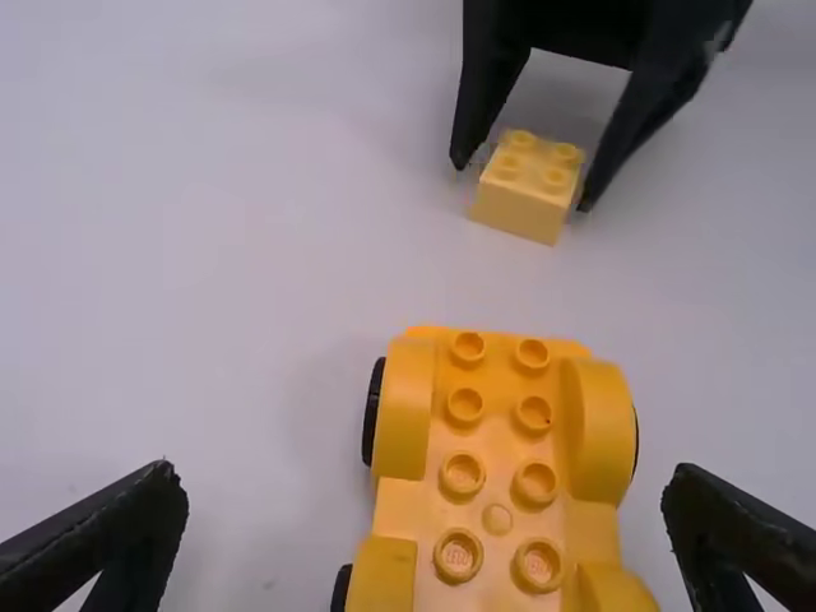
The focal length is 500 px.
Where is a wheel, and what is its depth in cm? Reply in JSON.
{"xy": [372, 400], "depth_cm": 11.2}
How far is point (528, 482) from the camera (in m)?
0.106
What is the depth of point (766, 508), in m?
0.073
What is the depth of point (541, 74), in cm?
25.7
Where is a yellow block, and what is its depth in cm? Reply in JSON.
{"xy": [528, 184], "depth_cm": 17.0}
